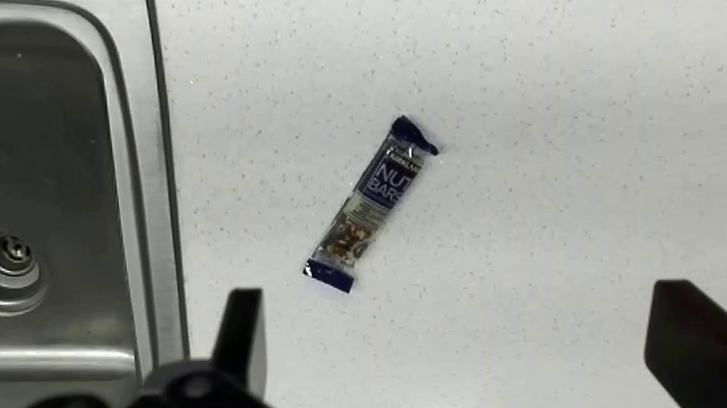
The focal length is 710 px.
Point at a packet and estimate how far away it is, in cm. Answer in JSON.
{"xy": [371, 205], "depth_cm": 60.4}
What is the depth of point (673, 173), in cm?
61.4
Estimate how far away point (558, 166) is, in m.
0.610
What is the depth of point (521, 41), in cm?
56.4
